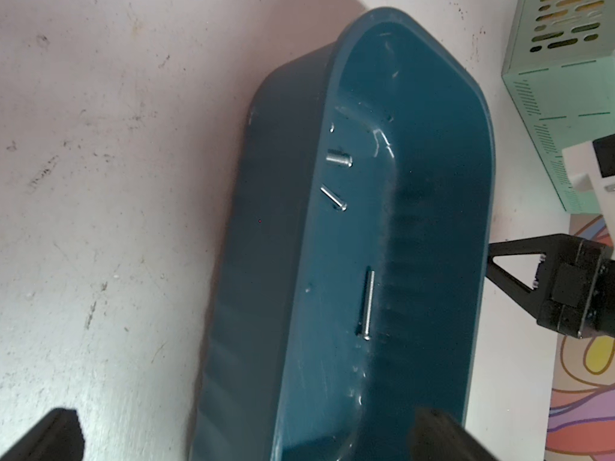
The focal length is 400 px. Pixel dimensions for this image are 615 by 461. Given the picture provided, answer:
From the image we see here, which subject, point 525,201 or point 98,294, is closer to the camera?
point 98,294

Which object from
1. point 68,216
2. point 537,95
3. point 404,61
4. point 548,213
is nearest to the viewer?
point 68,216

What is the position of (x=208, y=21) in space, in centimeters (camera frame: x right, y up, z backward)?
(-4.6, 9.0, -17.6)

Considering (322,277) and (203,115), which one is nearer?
(203,115)

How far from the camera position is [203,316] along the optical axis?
19.1 centimetres

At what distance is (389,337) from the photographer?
0.966 feet

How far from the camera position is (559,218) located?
26.01 inches

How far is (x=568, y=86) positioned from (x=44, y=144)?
471 millimetres

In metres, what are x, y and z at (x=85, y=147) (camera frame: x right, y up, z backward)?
(-0.085, 0.030, -0.140)

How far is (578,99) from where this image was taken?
1.463 feet

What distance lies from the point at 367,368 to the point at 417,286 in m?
0.063

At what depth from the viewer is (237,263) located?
18.4cm

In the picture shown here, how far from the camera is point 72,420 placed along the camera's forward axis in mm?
87

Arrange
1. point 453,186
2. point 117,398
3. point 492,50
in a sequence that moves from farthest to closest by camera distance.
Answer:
point 492,50 > point 453,186 > point 117,398

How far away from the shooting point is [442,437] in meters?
0.090

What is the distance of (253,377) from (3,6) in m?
0.154

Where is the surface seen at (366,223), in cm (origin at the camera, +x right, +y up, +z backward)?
(3.7, 0.5, -28.4)

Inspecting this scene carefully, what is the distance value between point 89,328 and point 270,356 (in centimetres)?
7.2

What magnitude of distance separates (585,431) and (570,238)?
0.515 meters

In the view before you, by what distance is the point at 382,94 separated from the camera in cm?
24.6

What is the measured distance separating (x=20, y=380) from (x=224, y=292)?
0.288 ft

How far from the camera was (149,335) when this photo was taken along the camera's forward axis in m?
0.170

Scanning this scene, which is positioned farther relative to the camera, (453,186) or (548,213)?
(548,213)
